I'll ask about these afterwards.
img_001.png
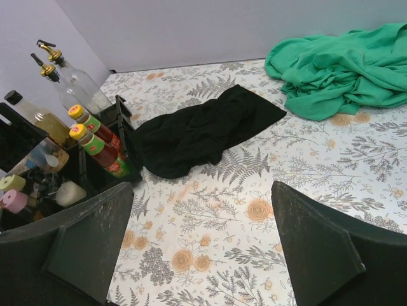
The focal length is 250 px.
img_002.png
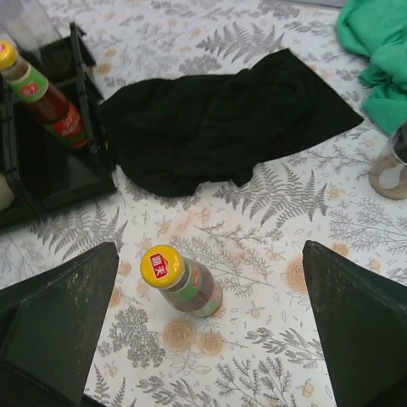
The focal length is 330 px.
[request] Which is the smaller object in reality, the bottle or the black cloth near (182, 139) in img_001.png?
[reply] bottle
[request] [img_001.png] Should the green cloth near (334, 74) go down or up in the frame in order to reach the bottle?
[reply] down
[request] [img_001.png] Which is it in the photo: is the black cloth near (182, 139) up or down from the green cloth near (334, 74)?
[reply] down
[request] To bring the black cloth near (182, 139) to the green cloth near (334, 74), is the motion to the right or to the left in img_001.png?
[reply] right
